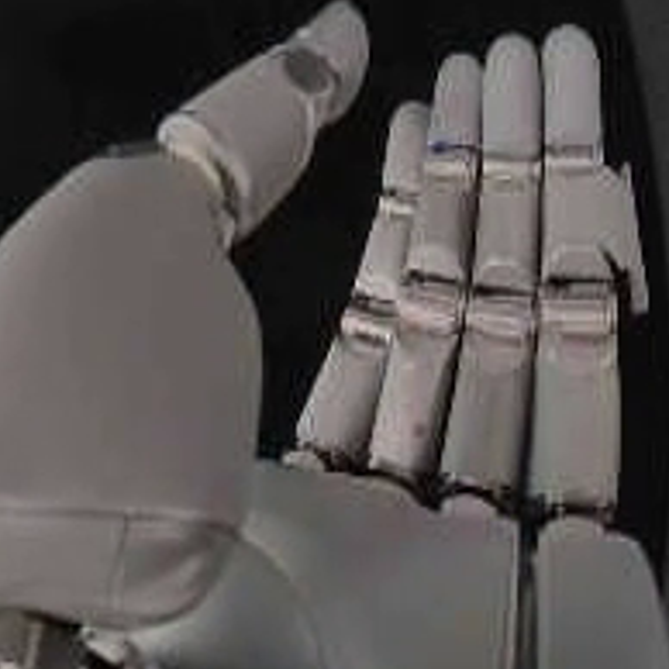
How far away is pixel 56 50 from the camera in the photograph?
61.6 centimetres

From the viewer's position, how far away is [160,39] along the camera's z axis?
0.596 m

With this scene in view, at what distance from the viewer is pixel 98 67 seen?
23.91 inches

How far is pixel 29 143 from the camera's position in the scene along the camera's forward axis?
0.617 metres

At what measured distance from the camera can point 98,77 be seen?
60.8 centimetres

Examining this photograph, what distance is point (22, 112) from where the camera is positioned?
0.620m

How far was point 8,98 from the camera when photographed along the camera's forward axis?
2.047 ft

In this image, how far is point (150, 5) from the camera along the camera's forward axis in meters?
0.599
